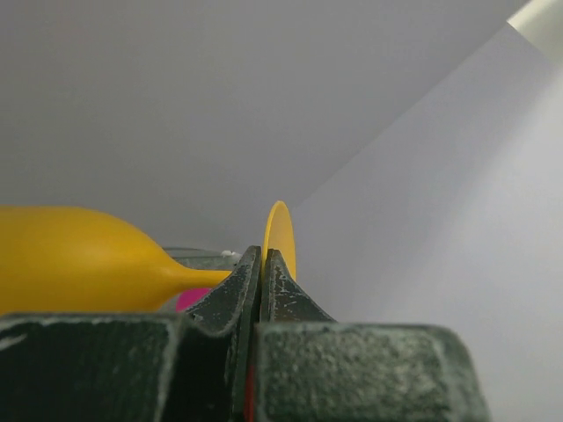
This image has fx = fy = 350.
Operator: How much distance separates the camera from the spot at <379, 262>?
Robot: 0.829 m
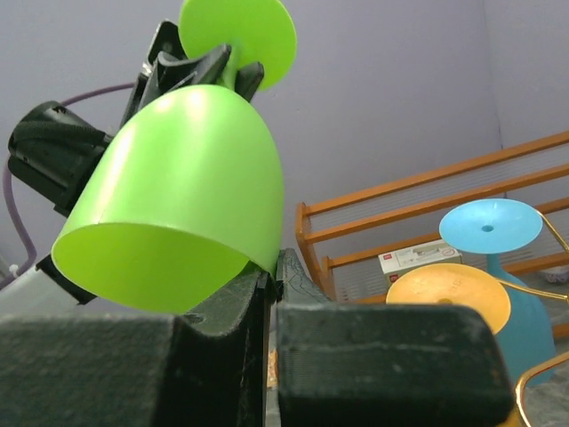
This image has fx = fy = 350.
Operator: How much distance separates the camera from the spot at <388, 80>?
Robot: 0.687 m
